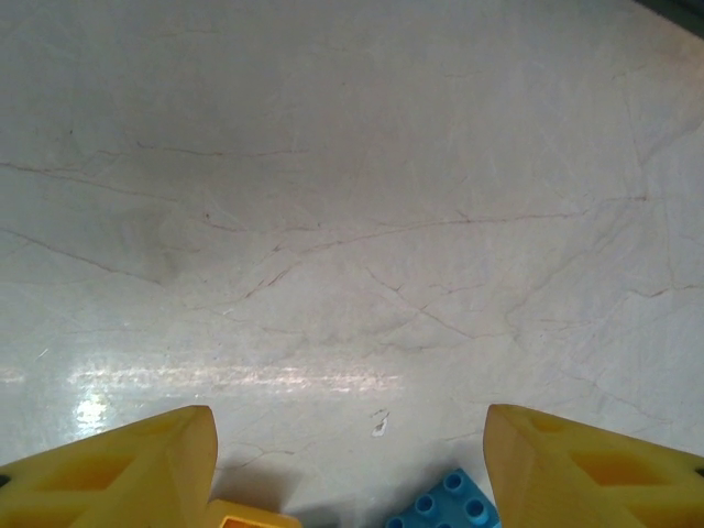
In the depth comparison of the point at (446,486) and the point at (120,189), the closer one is the point at (120,189).
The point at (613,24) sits 0.171 meters from the camera.
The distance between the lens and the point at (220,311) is 0.146 meters.
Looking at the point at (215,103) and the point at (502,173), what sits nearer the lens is the point at (215,103).
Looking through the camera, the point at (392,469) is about 0.188 meters away.
